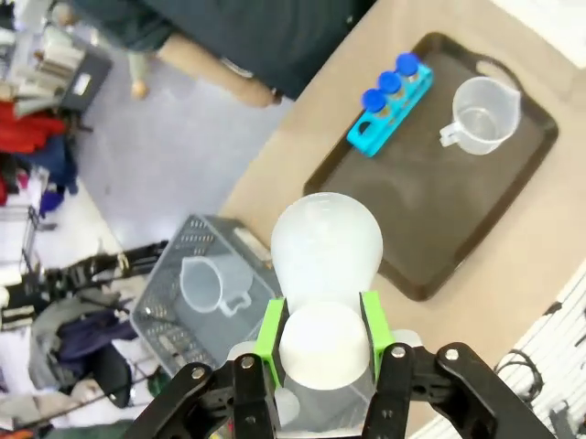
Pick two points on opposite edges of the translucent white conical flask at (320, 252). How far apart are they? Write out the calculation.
Real span ≈ 7.0 cm
Edge pixels: (272, 252), (382, 252)
Span in the image = 382 - 272 = 110 px
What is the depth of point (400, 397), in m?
0.08
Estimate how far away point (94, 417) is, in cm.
227.8
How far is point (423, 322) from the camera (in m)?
0.53
